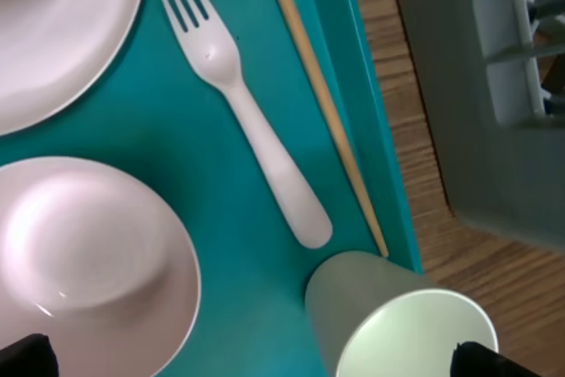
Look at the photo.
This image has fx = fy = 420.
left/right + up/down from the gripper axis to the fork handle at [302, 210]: 1.1 in right, 1.2 in down
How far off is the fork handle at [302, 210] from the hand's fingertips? about 5.8 in
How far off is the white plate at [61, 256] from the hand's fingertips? about 6.6 in
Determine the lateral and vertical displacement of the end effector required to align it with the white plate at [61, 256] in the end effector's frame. 4.1 in left, 2.0 in down
